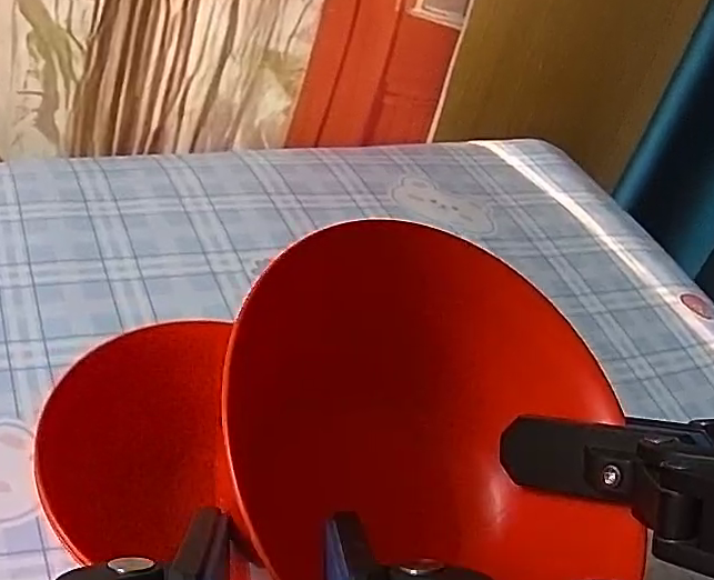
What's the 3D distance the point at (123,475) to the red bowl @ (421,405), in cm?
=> 11.4cm
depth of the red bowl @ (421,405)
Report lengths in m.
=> 0.212m
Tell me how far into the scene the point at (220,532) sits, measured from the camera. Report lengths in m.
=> 0.128m
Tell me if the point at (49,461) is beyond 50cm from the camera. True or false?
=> False
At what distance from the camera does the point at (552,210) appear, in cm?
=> 55.8cm
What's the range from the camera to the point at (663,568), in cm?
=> 34.0cm
